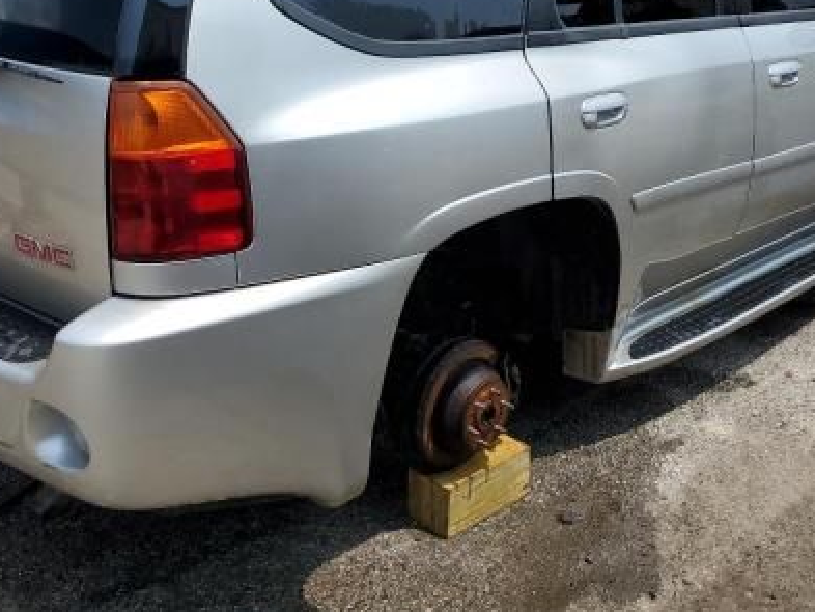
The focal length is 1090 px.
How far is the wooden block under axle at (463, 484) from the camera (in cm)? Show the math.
Edge pixels: (407, 511), (531, 461)
Real size ~ 36.5 cm
Size in the image = sqrt((531 - 407)**2 + (511 - 461)**2) = 134 px
Depth = focal length * real size / size in the image = 1090 * 36.5 / 134 = 296.9 cm
